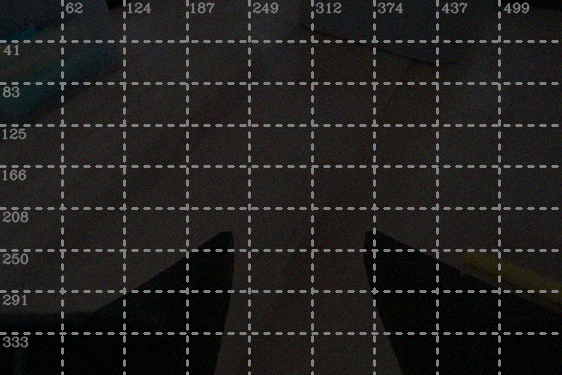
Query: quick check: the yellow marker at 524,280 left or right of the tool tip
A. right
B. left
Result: A.
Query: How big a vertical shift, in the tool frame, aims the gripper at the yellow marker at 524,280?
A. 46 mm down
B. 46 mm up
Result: A.
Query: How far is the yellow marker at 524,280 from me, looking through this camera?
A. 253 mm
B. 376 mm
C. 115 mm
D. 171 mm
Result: D.
